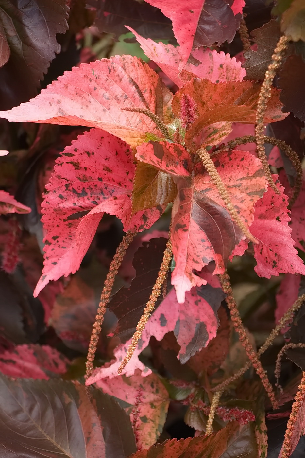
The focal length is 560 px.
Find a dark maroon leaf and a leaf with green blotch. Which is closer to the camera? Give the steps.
Dark maroon leaf: pixel (138, 288), depth ~ 50.2 cm
Leaf with green blotch: pixel (143, 402), depth ~ 57.0 cm
Comparison: 50.2 < 57.0
Closer to the camera: dark maroon leaf
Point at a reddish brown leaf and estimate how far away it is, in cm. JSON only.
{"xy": [211, 216], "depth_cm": 41.1}
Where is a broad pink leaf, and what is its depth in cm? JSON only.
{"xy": [86, 192], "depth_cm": 46.2}
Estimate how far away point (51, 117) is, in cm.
40.4
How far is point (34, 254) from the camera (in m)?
0.699
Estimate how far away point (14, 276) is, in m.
0.693
